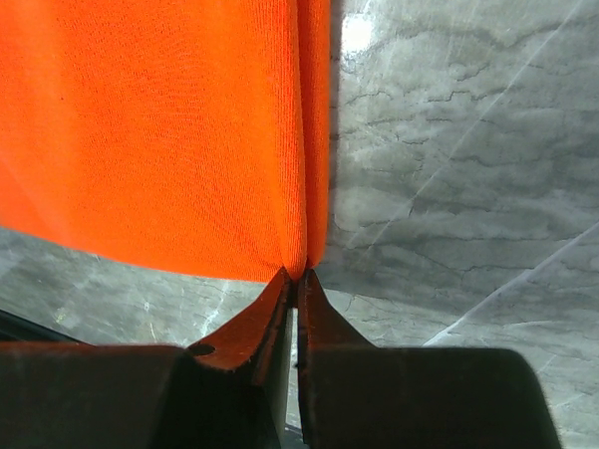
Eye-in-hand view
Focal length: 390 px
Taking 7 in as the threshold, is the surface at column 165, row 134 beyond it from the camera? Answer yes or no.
No.
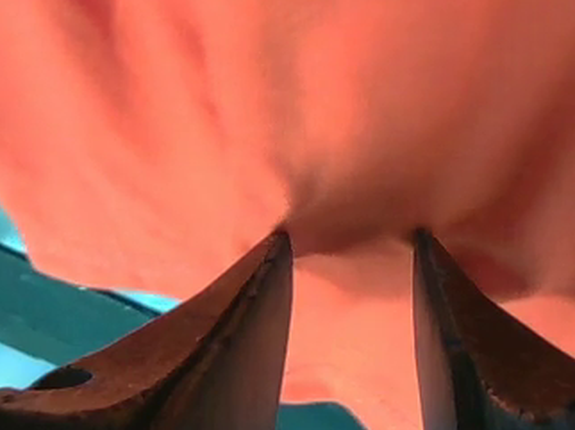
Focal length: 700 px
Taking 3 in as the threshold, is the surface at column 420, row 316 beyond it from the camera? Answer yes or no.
Yes.
